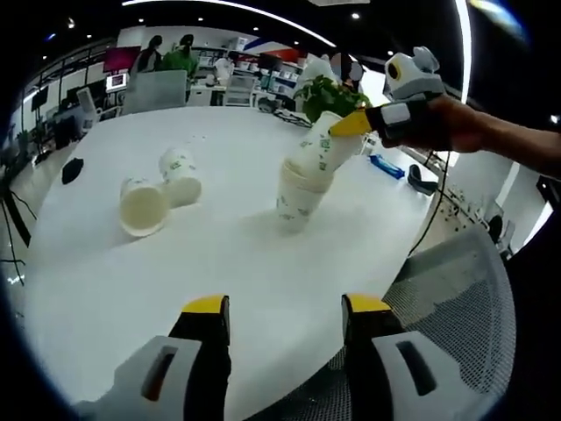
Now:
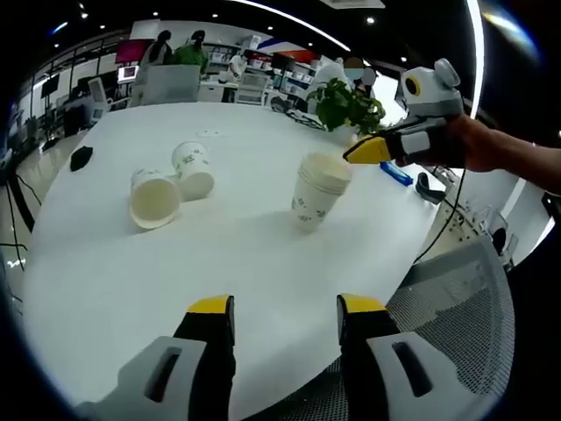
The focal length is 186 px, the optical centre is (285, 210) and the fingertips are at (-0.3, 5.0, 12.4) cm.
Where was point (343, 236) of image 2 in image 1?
[332, 233]
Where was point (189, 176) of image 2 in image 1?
[176, 183]
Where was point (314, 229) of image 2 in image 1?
[301, 228]
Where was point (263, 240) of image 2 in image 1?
[251, 242]
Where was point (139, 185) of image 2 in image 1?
[127, 194]
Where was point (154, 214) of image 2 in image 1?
[144, 222]
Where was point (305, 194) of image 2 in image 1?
[286, 192]
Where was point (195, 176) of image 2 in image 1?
[183, 182]
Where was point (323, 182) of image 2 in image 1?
[306, 180]
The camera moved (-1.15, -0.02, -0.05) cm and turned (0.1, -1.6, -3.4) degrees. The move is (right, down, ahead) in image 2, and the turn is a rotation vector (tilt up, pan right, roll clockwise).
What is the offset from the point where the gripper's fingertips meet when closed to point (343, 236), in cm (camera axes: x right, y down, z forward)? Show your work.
In image 1: (332, 233)
Lens distortion: small
Corrected for the turn = (332, 233) rotated by (-0.1, 1.6, 3.4) degrees = (336, 236)
Parallax in x = 336 - 343 = -7 px, too small to triangulate
Estimated depth ≈ 31.6 cm
Right of the camera ≈ 10.2 cm
Down from the camera ≈ 4.6 cm
From the fingertips = (right, down, depth) - fingertips = (10.2, 4.6, 31.6) - (-0.3, 5.0, 12.4) = (10.5, -0.4, 19.2) cm
Between the fingers? no
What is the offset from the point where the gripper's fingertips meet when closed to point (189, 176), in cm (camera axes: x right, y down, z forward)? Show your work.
In image 1: (176, 183)
Lens distortion: too large to triangulate
Estimated depth ≈ 24.4 cm
Right of the camera ≈ -14.1 cm
Down from the camera ≈ -4.9 cm
From the fingertips = (right, down, depth) - fingertips = (-14.1, -4.9, 24.4) - (-0.3, 5.0, 12.4) = (-13.8, -9.9, 12.0) cm
Between the fingers? no
